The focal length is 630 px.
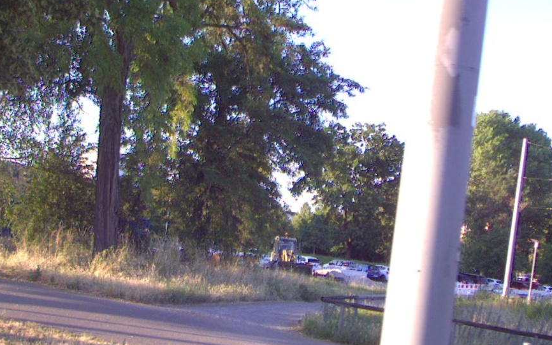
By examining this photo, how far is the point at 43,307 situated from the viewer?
10614 mm

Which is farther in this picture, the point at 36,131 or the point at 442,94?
the point at 36,131

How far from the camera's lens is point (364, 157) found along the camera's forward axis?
67.6 meters

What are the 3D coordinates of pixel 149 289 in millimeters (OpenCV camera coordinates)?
(-2750, 2437, 13339)

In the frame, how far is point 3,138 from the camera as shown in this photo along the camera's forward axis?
21.0m

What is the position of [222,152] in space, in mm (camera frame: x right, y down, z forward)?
(-1936, -679, 22635)

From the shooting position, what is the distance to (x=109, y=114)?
56.7 ft

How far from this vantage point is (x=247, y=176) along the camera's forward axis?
25473 millimetres

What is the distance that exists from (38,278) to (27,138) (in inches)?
497

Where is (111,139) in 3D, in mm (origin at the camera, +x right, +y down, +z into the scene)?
(-4556, -861, 17272)

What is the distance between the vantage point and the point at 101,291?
42.8 ft

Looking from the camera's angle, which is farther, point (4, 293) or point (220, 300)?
point (220, 300)

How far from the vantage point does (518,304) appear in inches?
883

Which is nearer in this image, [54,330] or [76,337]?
[76,337]

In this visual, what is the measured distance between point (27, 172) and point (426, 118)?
22799 mm

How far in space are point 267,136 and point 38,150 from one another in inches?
356

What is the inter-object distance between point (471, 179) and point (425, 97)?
0.43 metres

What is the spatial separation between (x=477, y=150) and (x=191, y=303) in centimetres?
1139

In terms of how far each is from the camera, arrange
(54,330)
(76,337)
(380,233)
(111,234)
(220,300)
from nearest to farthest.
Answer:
(76,337) → (54,330) → (220,300) → (111,234) → (380,233)

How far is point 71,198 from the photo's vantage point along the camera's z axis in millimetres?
26234

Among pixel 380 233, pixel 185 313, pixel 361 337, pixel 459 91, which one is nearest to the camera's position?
pixel 459 91

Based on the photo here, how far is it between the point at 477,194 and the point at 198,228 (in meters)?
22.7

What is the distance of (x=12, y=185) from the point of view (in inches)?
966
